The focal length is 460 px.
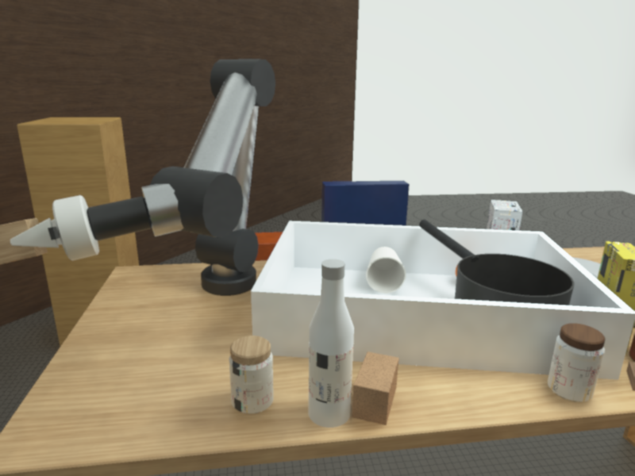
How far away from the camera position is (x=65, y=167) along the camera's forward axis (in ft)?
6.77

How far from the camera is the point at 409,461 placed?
1.72m

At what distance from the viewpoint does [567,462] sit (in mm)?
1726

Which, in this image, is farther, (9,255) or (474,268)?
(474,268)

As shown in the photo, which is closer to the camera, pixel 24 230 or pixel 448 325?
pixel 24 230

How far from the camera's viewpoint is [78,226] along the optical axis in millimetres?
596

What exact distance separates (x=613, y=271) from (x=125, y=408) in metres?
0.82

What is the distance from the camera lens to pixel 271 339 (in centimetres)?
78.3

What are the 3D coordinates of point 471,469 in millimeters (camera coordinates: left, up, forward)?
(-565, -851, 1691)

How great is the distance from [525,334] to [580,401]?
0.391ft

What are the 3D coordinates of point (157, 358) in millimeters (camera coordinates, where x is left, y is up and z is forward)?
(271, -205, 778)

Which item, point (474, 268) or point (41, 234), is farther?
point (474, 268)

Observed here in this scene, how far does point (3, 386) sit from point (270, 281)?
6.343 feet

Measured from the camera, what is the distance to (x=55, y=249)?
2.17 meters

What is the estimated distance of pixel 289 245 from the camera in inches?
41.81

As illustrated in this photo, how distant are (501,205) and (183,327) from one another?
31.37 inches

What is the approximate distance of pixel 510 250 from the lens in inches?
42.80
